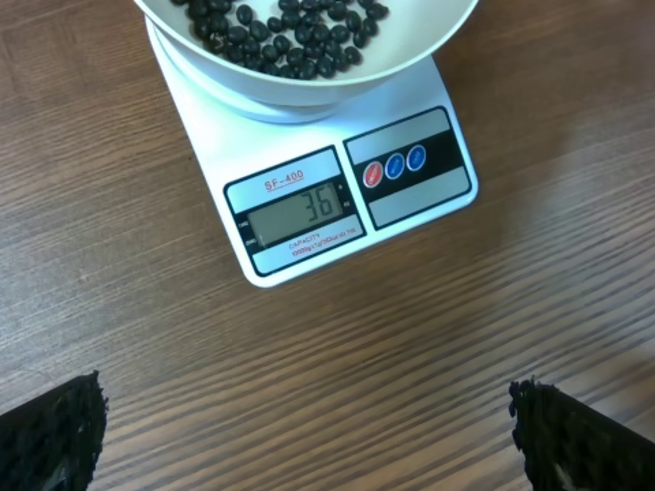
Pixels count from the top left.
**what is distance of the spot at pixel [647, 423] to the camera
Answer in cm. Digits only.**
30.0

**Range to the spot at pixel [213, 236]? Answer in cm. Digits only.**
26.0

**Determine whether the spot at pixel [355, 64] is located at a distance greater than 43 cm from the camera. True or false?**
False.

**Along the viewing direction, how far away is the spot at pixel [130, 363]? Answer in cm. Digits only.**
24.7

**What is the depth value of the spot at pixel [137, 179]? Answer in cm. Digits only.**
25.4

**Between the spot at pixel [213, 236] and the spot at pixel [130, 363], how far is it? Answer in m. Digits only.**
0.085

